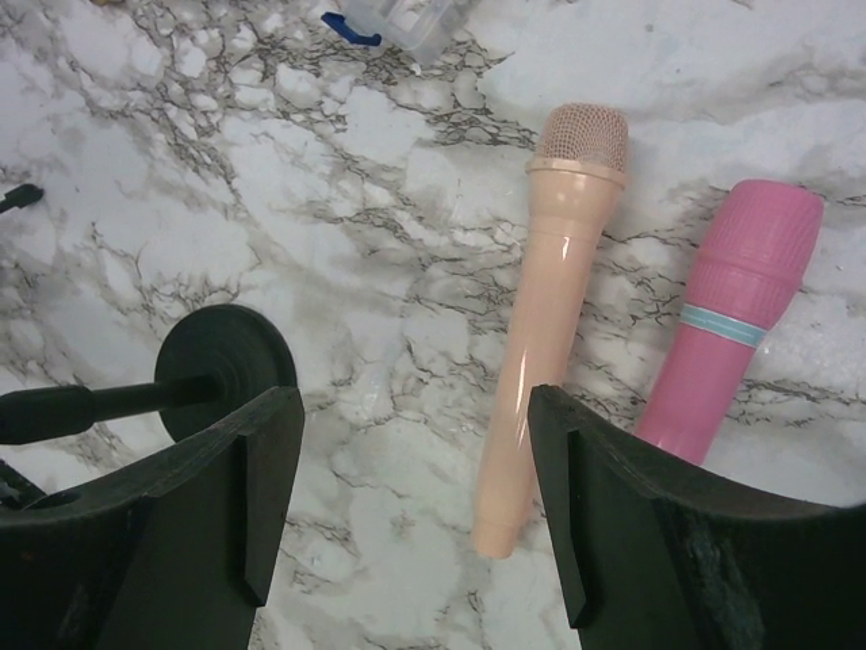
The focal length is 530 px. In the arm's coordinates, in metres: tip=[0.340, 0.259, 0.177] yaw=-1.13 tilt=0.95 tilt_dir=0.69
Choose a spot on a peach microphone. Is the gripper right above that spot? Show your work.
Peach microphone: at (548, 312)
Spot straight below the gripper: (507, 374)
Gap right in the picture ≈ 0.022 m
Gap up in the picture ≈ 0.030 m
Picture right, in the arm's axes = (cos(yaw), sin(yaw)) = (cos(-1.13), sin(-1.13)) = (0.427, -0.904)
Picture up, in the arm's axes = (-sin(yaw), cos(yaw)) = (0.904, 0.427)
Move = gap right × picture right + gap up × picture up = 0.022 × (0.427, -0.904) + 0.030 × (0.904, 0.427) = (0.037, -0.007) m
Goal = tip + move = (0.340, 0.259) + (0.037, -0.007) = (0.377, 0.252) m
Length of the move = √(0.037² + (-0.007)²) = 0.038 m
Lined up (within 0.02 m)? 0.038 ≥ 0.02, so no
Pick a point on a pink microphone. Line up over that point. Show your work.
Pink microphone: at (738, 325)
Spot straight below the gripper: (507, 374)
Gap right in the picture ≈ 0.103 m
Gap up in the picture ≈ 0.022 m
Picture right, in the arm's axes = (cos(yaw), sin(yaw)) = (cos(-1.13), sin(-1.13)) = (0.427, -0.904)
Picture up, in the arm's axes = (-sin(yaw), cos(yaw)) = (0.904, 0.427)
Move = gap right × picture right + gap up × picture up = 0.103 × (0.427, -0.904) + 0.022 × (0.904, 0.427) = (0.064, -0.084) m
Goal = tip + move = (0.340, 0.259) + (0.064, -0.084) = (0.404, 0.175) m
Length of the move = √(0.064² + (-0.084)²) = 0.106 m
Already lined up (within 0.02 m)? 0.106 ≥ 0.02, so no
